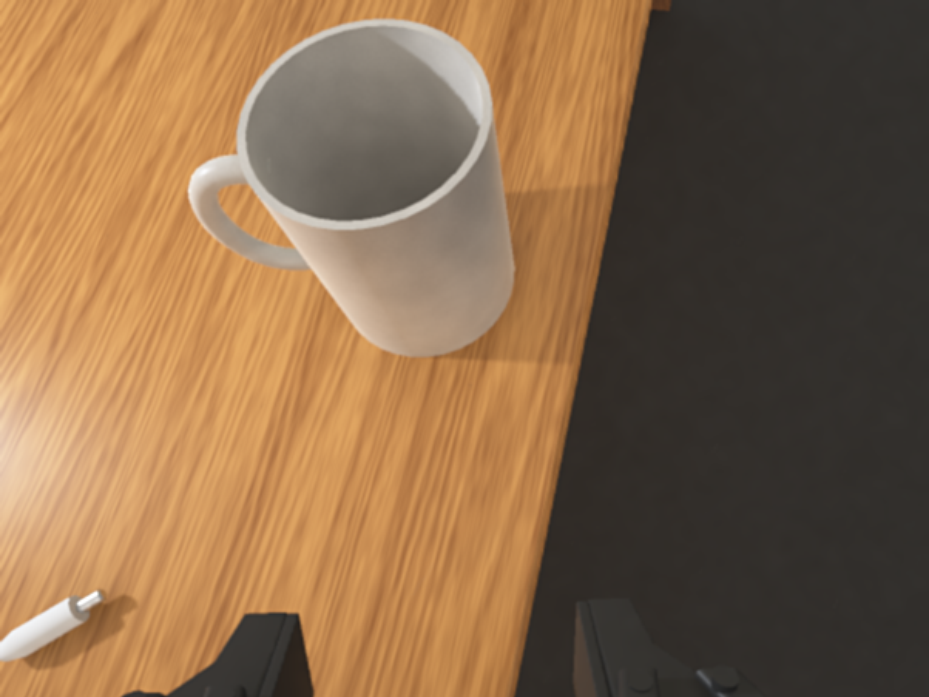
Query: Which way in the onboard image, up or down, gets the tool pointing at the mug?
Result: up
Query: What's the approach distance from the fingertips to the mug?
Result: about 0.192 metres
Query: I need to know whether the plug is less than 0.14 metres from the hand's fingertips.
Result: nope
